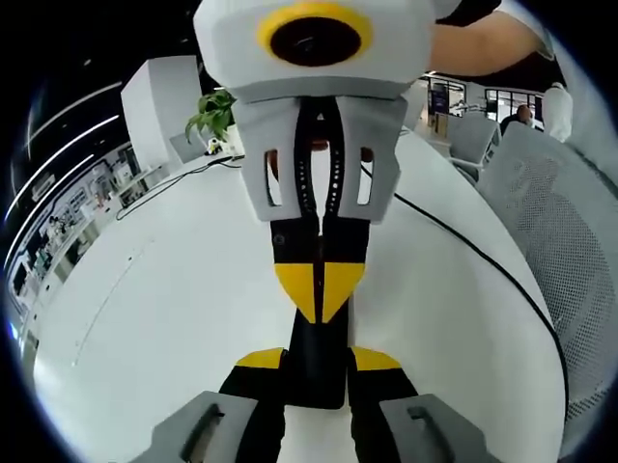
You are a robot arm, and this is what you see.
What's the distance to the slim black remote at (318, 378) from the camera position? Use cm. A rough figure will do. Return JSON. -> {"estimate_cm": 10}
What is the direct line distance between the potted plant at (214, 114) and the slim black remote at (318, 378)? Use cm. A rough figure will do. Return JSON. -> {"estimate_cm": 66}
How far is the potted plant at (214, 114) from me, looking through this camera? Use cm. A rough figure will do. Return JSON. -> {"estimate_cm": 45}
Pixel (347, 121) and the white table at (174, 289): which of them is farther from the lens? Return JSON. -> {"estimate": "white table at (174, 289)"}
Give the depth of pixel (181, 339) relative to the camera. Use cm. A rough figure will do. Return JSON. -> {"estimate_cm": 14}
